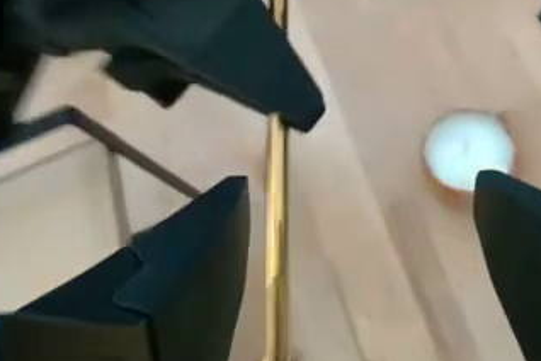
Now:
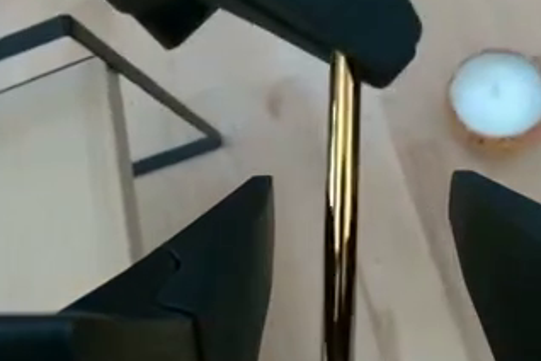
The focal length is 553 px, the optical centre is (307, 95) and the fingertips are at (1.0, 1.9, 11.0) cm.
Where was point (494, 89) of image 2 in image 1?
[464, 145]
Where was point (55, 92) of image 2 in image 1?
[59, 176]
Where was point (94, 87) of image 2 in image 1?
[95, 172]
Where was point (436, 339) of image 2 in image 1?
out of view
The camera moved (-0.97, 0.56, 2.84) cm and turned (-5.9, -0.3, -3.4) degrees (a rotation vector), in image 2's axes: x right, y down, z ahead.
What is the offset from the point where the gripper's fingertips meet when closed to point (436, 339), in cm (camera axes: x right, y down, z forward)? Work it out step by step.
In image 1: out of view, so can't triangulate
Depth by eye ≈ 31.8 cm
Right of the camera = (x − centre x) × depth / focal length = (436 − 307) × 31.8 / 553 = 7.4 cm
Down from the camera = (y − centre y) × depth / focal length = (339 − 95) × 31.8 / 553 = 14.0 cm
From the fingertips = (right, down, depth) − fingertips = (7.4, 14.0, 31.8) − (1.0, 1.9, 11.0) = (6.4, 12.1, 20.8) cm
Between the fingers? no
